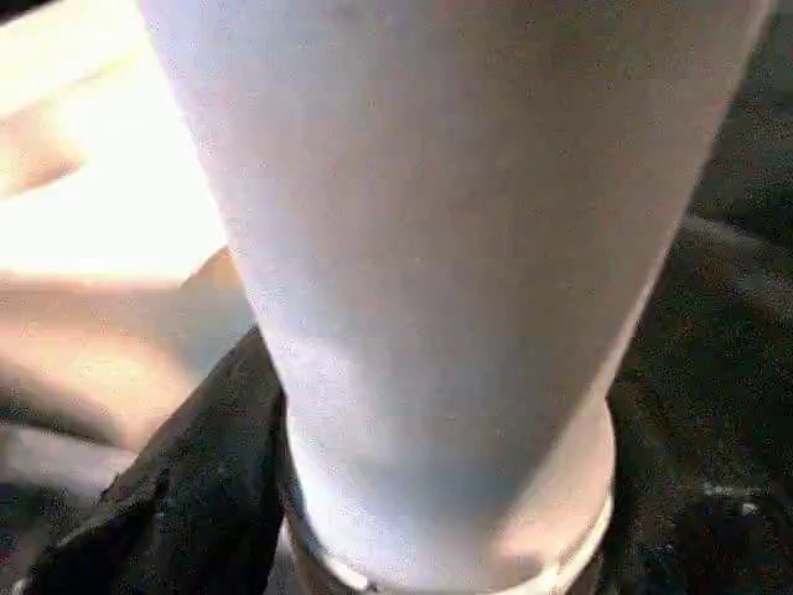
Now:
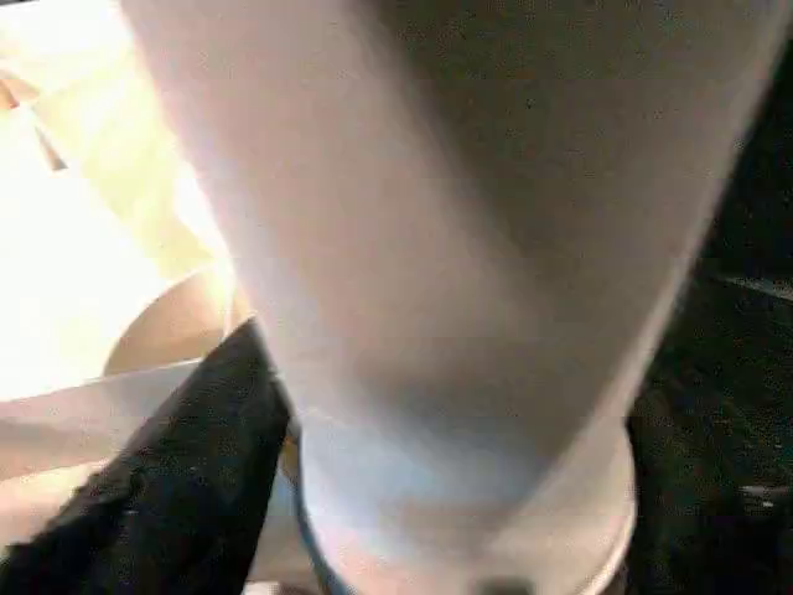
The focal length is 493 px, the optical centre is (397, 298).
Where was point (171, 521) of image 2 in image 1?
on the gripper
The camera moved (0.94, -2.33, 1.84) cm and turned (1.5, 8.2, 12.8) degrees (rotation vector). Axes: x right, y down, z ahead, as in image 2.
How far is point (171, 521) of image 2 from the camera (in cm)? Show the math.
Match in image 1: it moves with the camera, so can't triangulate
Depth ≈ 5.8 cm
